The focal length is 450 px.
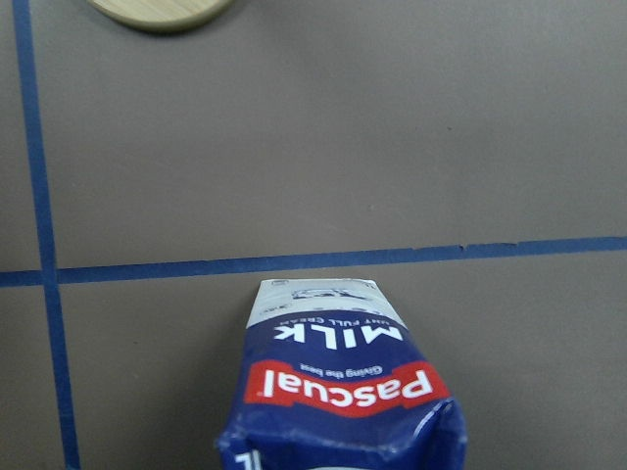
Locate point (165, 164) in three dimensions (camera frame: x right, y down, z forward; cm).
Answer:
(-9.3, -4.6, 28.4)

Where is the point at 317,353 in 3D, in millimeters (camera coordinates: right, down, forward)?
(2, 40, 157)

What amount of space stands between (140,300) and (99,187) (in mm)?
75

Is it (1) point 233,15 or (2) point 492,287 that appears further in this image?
(2) point 492,287

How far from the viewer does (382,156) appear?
28.8cm

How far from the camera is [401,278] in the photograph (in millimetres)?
298

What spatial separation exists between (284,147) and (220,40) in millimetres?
75

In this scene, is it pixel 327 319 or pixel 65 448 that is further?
pixel 65 448

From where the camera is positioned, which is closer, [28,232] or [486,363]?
[28,232]

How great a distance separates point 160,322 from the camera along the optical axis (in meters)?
0.294

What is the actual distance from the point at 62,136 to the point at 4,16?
78 millimetres

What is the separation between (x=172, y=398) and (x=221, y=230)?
0.116 metres

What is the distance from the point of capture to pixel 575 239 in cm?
29.9

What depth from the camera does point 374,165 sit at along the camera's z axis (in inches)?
11.37

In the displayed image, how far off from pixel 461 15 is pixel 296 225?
0.166 m

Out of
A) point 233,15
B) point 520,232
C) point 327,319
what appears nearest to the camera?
point 327,319

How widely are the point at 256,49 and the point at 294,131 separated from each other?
0.179 ft

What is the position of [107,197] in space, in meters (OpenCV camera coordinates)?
(-0.129, -0.025, 0.284)

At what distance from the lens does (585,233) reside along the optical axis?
0.980 feet

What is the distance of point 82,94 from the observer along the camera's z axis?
27.7 centimetres

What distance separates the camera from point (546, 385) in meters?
0.309

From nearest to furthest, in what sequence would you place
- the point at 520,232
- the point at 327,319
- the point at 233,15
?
1. the point at 327,319
2. the point at 233,15
3. the point at 520,232

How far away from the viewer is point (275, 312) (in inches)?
7.76
